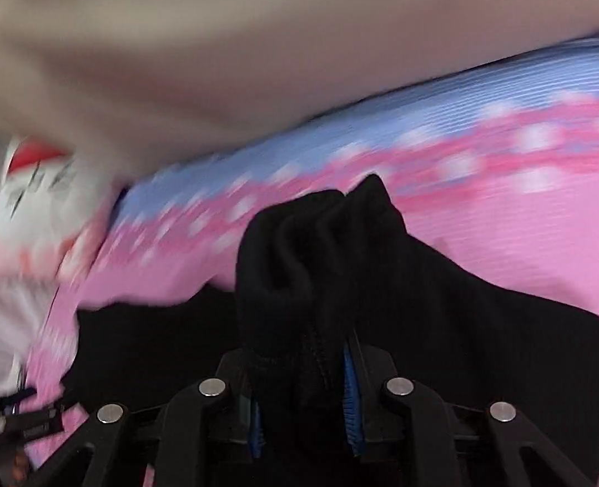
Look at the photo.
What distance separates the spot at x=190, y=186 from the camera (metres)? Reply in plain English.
Roughly 0.61 m from the viewpoint.

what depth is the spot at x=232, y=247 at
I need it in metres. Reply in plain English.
Looks like 0.44 m.

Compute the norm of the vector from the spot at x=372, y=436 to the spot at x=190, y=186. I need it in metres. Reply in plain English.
Around 0.61 m, point to point.

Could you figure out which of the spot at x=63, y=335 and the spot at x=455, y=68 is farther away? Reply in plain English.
The spot at x=63, y=335 is farther.

